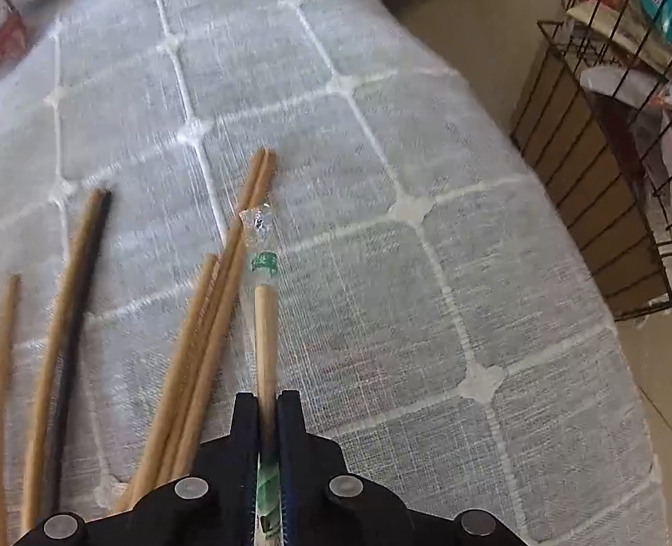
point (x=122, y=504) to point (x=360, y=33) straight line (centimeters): 23.8
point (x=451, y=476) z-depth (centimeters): 13.2
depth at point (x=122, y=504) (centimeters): 12.5
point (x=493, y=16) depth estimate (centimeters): 62.5
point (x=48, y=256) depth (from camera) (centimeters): 15.9
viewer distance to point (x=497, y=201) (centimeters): 16.5
